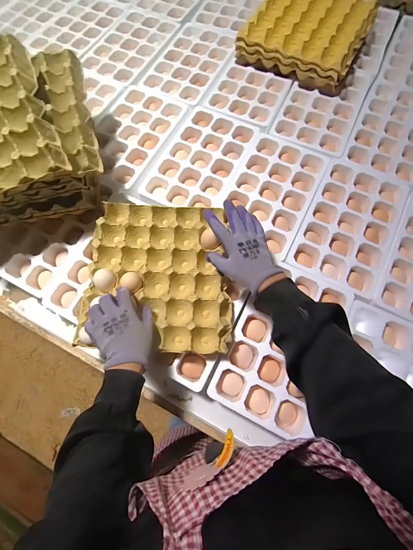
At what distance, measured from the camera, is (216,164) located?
63.9 centimetres

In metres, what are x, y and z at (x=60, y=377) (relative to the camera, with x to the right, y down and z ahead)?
(-0.734, 0.516, 1.297)

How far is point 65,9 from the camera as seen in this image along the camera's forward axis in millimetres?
855

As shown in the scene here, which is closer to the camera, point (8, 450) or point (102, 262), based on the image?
point (102, 262)

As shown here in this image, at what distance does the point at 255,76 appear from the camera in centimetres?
73.6

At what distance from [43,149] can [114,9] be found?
795 millimetres

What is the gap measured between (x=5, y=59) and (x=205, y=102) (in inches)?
17.15

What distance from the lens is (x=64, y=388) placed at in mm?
1288

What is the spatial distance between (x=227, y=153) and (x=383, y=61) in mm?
588

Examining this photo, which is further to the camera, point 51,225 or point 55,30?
point 55,30

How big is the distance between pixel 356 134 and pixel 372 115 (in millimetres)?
98

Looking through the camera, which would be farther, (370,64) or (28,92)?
(370,64)

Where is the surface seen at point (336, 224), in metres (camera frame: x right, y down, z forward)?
(0.284, -0.111, 0.565)

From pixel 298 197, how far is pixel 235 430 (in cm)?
52.8

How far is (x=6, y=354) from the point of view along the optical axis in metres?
1.356

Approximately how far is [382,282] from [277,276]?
281mm

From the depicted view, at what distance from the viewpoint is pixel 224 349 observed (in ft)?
1.476

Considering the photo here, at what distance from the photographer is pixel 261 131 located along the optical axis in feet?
2.220

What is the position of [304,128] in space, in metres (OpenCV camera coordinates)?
(0.252, -0.378, 0.666)

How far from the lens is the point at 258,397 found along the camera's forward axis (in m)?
0.482

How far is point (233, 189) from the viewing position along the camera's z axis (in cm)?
60.2

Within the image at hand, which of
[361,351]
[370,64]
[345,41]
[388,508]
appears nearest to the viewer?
[388,508]

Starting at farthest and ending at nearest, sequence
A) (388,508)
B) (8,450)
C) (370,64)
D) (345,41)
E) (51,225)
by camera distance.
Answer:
(8,450) → (370,64) → (345,41) → (51,225) → (388,508)
